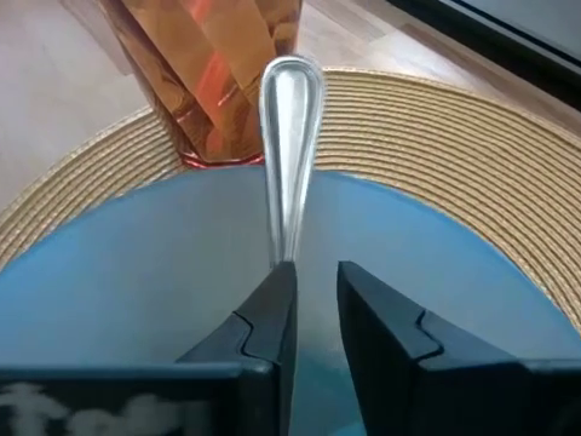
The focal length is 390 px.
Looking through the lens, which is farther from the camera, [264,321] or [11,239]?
[11,239]

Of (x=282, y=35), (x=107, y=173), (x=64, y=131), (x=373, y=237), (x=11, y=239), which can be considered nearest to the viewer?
(x=373, y=237)

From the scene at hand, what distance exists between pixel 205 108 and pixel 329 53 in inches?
5.53

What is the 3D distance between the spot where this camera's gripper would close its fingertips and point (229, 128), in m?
0.104

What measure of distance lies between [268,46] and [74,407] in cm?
14.7

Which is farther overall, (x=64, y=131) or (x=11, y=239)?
(x=64, y=131)

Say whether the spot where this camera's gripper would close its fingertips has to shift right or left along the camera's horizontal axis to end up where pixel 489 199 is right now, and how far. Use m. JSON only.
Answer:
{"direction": "right", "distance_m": 0.094}

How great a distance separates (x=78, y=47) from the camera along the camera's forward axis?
27.9 centimetres

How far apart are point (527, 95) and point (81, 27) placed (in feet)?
1.049

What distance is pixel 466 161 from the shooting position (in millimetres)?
219

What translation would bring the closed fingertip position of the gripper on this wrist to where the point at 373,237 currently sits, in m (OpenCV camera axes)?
(0.015, -0.012, 0.011)

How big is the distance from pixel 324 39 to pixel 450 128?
0.382ft

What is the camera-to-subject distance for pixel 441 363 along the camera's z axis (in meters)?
0.057

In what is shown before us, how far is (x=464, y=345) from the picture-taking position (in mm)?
63

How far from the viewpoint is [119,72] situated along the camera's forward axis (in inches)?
10.36

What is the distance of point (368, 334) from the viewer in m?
0.078

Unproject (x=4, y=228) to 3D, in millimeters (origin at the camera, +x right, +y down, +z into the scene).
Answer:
(-144, 5, 195)

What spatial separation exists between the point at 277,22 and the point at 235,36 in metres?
0.018

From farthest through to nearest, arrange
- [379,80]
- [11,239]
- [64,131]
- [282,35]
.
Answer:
[379,80], [64,131], [11,239], [282,35]

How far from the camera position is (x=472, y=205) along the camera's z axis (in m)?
0.202

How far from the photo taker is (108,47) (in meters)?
0.279

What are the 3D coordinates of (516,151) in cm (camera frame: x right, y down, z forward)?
(12.8, -3.7, 22.2)

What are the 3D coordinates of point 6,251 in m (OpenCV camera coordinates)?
(-0.137, 0.016, 0.187)

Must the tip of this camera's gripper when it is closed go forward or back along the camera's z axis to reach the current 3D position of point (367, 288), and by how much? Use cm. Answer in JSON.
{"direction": "back", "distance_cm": 2.3}

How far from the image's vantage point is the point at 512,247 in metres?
0.189

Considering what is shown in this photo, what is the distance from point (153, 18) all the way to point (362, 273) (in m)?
0.110

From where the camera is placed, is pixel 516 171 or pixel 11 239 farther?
pixel 516 171
